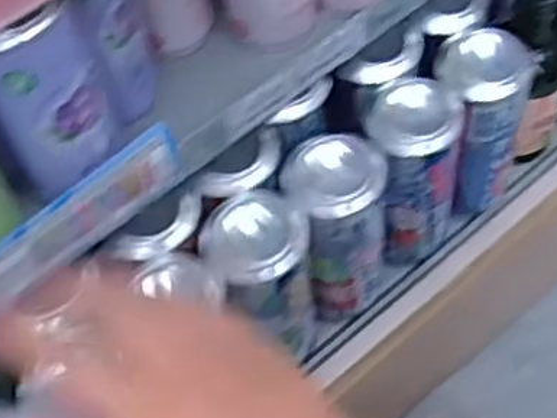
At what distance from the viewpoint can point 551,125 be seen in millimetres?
763

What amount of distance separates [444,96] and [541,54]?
0.475ft

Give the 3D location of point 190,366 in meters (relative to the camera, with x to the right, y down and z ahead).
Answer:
(-0.035, 0.063, 0.366)

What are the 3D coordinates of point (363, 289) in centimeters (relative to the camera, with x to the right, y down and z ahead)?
(6.6, 6.2, 69.8)

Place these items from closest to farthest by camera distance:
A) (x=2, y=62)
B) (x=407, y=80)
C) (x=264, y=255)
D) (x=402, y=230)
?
(x=2, y=62) → (x=264, y=255) → (x=407, y=80) → (x=402, y=230)

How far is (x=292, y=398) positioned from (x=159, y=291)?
206 mm

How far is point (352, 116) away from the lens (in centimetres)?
64.8

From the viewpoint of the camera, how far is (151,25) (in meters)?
0.56

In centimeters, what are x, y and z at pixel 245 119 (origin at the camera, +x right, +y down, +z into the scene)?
(-2.1, -5.7, 58.7)

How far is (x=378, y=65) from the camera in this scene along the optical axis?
0.65 m

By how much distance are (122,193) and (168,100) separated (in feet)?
0.33

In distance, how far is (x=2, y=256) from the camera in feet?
1.63

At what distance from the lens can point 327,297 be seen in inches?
27.44

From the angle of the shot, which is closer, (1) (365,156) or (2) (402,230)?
(1) (365,156)

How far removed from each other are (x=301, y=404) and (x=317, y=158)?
25.3 centimetres

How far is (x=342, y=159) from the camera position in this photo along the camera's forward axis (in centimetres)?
58.0

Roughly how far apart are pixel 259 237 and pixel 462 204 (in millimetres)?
238

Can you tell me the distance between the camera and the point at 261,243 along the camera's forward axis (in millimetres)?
561

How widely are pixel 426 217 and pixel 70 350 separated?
285mm

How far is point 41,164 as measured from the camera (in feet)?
1.63

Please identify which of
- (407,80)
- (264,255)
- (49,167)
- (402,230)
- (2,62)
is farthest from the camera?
(402,230)

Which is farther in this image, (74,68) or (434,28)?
(434,28)

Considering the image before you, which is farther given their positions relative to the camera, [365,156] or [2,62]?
[365,156]
